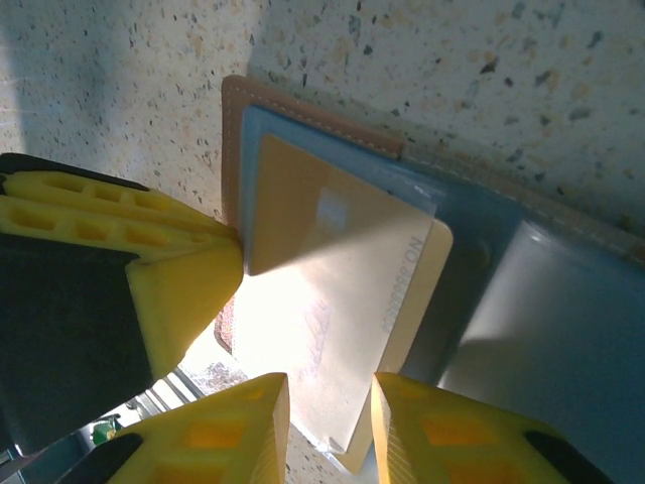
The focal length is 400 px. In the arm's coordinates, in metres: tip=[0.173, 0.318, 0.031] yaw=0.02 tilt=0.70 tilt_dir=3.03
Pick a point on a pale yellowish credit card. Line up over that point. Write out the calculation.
Pale yellowish credit card: pixel (333, 262)
Going straight down, the gripper lands at: (354, 371)
Offset right in the image: about -0.006 m
Offset up in the image: about 0.028 m
Image right, in the arm's axes = (cos(yaw), sin(yaw)) = (cos(0.02), sin(0.02)) = (1.000, 0.020)
Image up, in the arm's axes = (-sin(yaw), cos(yaw)) = (-0.020, 1.000)
Move = offset right * image right + offset up * image up = -0.006 * (1.000, 0.020) + 0.028 * (-0.020, 1.000) = (-0.007, 0.028) m
Goal = tip + move = (0.173, 0.318) + (-0.007, 0.028) = (0.166, 0.346) m
Length of the move = sqrt((-0.007)^2 + 0.028^2) = 0.029 m
Already lined up (within 0.02 m)? 0.029 >= 0.02, so no
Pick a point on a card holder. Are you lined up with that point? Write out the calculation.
Card holder: pixel (234, 112)
Going straight down, the gripper lands at: (354, 371)
Offset right in the image: about -0.050 m
Offset up in the image: about 0.061 m
Image right, in the arm's axes = (cos(yaw), sin(yaw)) = (cos(0.02), sin(0.02)) = (1.000, 0.020)
Image up, in the arm's axes = (-sin(yaw), cos(yaw)) = (-0.020, 1.000)
Move = offset right * image right + offset up * image up = -0.050 * (1.000, 0.020) + 0.061 * (-0.020, 1.000) = (-0.051, 0.060) m
Goal = tip + move = (0.173, 0.318) + (-0.051, 0.060) = (0.122, 0.378) m
Length of the move = sqrt((-0.051)^2 + 0.060^2) = 0.079 m
Lined up (within 0.02 m)? 0.079 >= 0.02, so no
